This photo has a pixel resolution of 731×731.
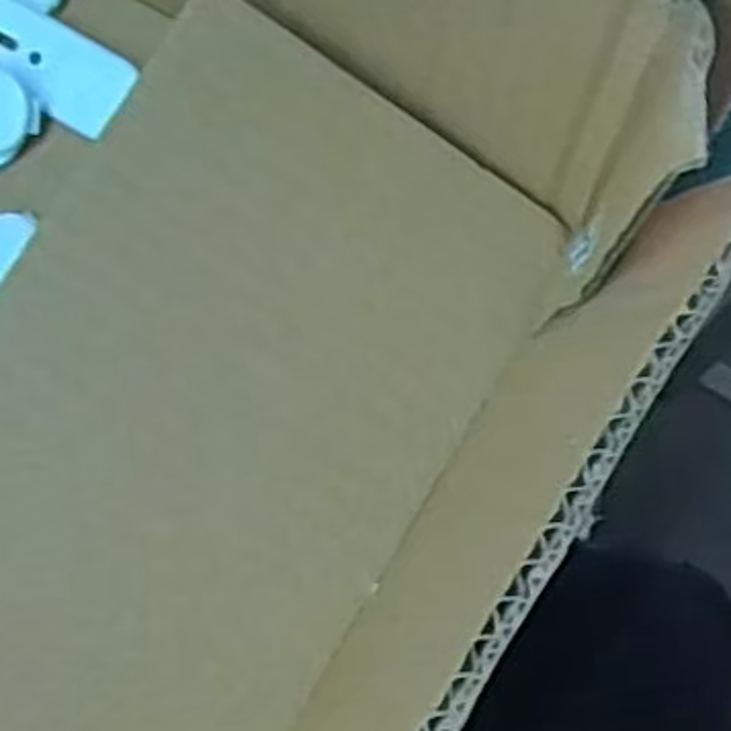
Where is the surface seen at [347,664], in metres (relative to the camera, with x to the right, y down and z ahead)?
(-0.004, 0.063, 0.243)

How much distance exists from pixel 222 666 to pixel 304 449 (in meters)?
0.05

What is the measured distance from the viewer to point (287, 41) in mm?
245

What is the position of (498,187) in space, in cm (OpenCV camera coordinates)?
(2.9, -3.9, 25.1)

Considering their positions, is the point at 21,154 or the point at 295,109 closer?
the point at 295,109

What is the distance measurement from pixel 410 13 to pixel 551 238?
0.06m

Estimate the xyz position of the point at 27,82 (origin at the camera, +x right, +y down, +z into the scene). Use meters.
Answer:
(-0.077, -0.065, 0.271)

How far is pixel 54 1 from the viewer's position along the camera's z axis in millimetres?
277

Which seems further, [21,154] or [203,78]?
[21,154]

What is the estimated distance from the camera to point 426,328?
0.25m

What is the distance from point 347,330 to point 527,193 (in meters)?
0.05

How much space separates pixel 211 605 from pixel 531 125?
12.3 cm

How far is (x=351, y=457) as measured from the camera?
9.66 inches

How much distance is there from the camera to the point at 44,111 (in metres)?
0.27

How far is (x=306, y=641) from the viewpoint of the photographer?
9.55 inches

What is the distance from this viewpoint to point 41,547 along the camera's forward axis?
0.760 feet

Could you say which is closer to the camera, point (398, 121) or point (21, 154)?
point (398, 121)

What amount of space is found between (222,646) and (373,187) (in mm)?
101

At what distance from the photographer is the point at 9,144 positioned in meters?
0.27

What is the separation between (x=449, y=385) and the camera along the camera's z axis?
249 mm

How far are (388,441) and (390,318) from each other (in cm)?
2.6
